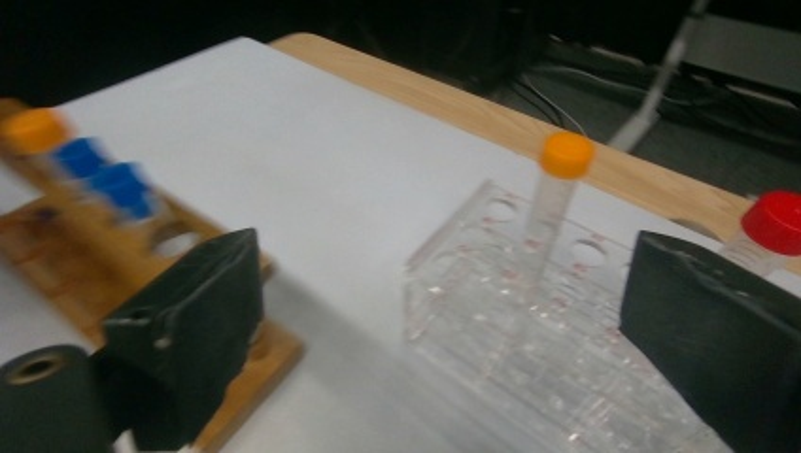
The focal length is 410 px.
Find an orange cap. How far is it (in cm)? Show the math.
Location: (569, 153)
Edge pixels: (545, 148), (590, 163)
Apparent size = √((590 - 545)² + (163 - 148)²) = 47 px
Physical size ≈ 1.9 cm
Depth = focal length × physical size / apparent size = 410 × 1.9 / 47 = 16.6 cm
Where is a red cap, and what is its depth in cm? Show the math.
Location: (771, 219)
Edge pixels: (770, 193), (770, 250)
Apparent size = 250 - 193 = 57 px
Physical size ≈ 1.9 cm
Depth = focal length × physical size / apparent size = 410 × 1.9 / 57 = 13.7 cm
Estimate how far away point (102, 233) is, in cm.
18.3
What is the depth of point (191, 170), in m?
0.349
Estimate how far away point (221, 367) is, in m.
0.070
